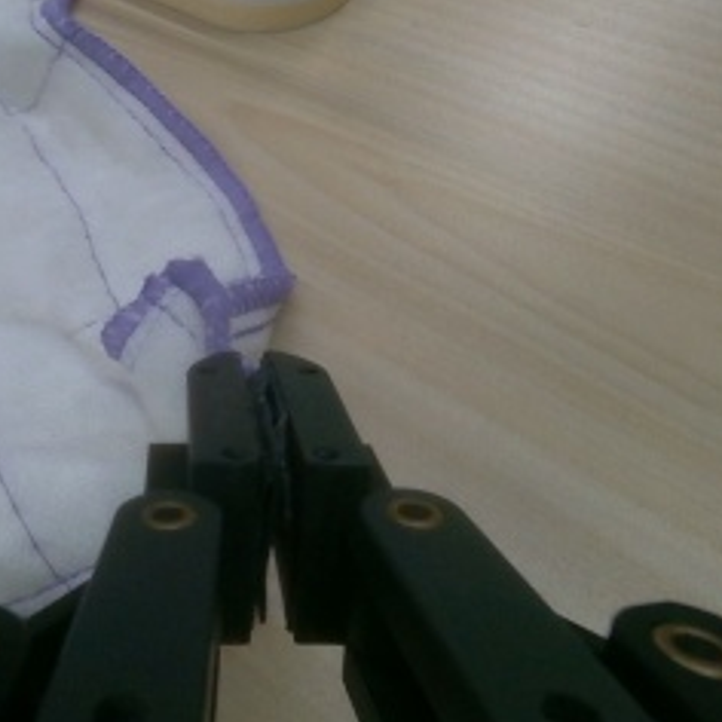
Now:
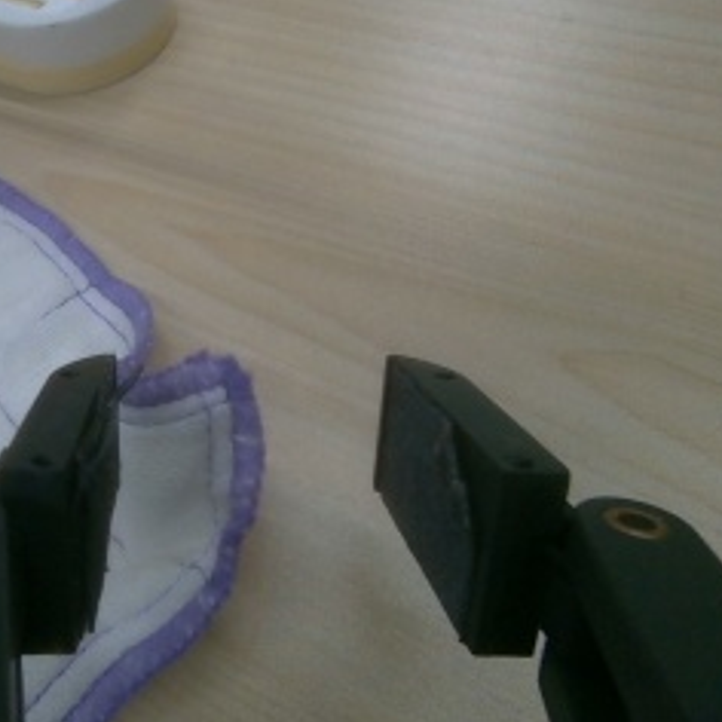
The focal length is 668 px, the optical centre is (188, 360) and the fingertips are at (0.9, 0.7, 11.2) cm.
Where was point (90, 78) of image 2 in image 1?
[276, 19]
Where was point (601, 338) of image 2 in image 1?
out of view
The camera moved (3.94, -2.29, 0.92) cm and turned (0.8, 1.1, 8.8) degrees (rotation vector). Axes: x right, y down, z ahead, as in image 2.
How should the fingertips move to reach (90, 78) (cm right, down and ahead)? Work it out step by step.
In image 1: (276, 19)
Lens distortion: small
Corrected for the turn = (276, 19) rotated by (-0.8, -1.1, -8.8) degrees = (210, 23)
Disparity in x = 210 - 90 = 120 px
Pixels from centre = 210 - 188 = 22 px
Depth = (focal length * move right - pixels from centre * move ahead) / disparity = (668 * 3.94 - 22 * 0.92) / 120 = (2631.92 - 20.24) / 120 = 2611.68 / 120 = 21.8 cm
Right of the camera = (x - centre x) * depth / focal length = (90 - 188) * 21.8 / 668 = -3.2 cm
Down from the camera = (y - centre y) * depth / focal length = (78 - 360) * 21.8 / 668 = -9.2 cm
From the fingertips = (right, down, depth) - fingertips = (-3.2, -9.2, 21.8) - (0.9, 0.7, 11.2) = (-4.1, -9.9, 10.6) cm
Between the fingers? no
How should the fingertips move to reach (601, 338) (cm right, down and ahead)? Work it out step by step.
In image 1: out of view, so can't triangulate
Depth: about 15.1 cm
Right of the camera = (x - centre x) * depth / focal length = (601 - 188) * 15.1 / 668 = 9.3 cm
Down from the camera = (y - centre y) * depth / focal length = (338 - 360) * 15.1 / 668 = -0.5 cm
From the fingertips = (right, down, depth) - fingertips = (9.3, -0.5, 15.1) - (0.9, 0.7, 11.2) = (8.4, -1.2, 3.9) cm
Between the fingers? no
